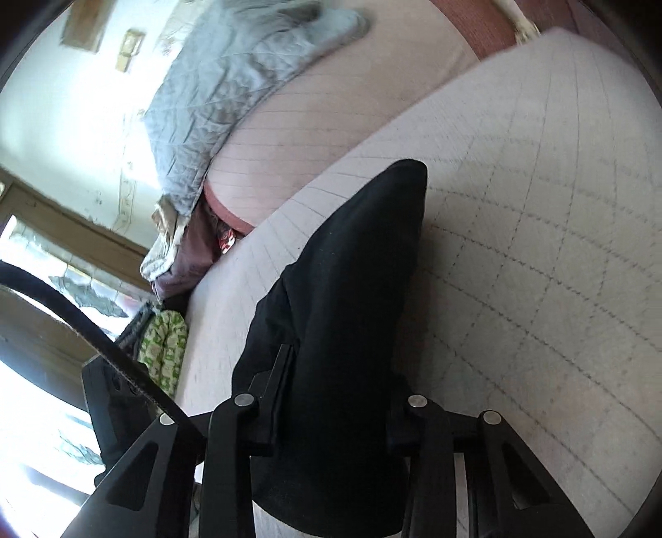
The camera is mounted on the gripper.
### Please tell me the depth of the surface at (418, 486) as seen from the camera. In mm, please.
Around 42mm

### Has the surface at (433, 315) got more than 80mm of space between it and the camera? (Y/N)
Y

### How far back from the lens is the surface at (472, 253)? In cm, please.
Around 15.3cm

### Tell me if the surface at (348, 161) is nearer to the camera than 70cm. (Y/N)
Y

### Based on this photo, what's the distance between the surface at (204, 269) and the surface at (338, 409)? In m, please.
Around 0.762m

